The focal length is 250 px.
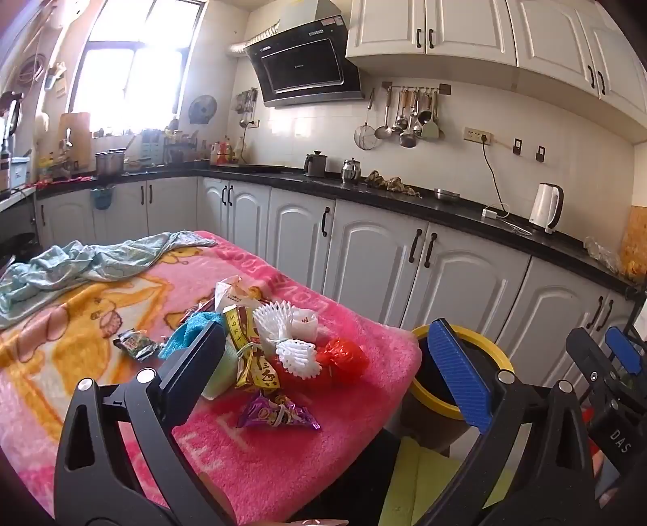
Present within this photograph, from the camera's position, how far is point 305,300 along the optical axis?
1.642ft

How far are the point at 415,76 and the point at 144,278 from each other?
5.308ft

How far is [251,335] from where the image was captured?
295 mm

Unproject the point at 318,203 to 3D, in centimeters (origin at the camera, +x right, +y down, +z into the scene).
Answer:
(-2.4, -23.6, 107.6)

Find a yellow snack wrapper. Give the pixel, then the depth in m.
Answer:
[259, 364], 0.273 m

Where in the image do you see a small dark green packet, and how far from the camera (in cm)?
[136,344], 26.9 cm

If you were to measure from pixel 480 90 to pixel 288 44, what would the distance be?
1.243 metres

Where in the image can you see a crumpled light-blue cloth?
[81,263]

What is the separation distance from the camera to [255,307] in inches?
14.27

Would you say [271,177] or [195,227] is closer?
[271,177]

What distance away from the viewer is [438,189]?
3.720ft

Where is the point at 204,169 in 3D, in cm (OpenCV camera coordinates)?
(-88.2, -64.9, 161.4)

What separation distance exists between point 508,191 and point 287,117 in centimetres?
165.2

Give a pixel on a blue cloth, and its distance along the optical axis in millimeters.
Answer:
(186,336), 227 millimeters

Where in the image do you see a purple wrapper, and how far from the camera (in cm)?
[279, 413], 22.4 cm

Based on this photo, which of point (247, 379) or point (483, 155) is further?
point (483, 155)

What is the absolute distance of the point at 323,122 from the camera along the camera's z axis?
157.6 centimetres

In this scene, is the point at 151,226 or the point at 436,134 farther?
the point at 151,226

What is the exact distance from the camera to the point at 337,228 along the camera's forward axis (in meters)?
1.045

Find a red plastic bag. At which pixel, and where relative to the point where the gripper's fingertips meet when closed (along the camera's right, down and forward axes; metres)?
(344, 358), offset (0.025, 0.087, 0.151)

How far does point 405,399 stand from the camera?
1.334 feet

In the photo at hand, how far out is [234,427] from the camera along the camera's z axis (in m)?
0.214

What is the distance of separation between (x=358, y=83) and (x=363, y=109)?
0.191 meters
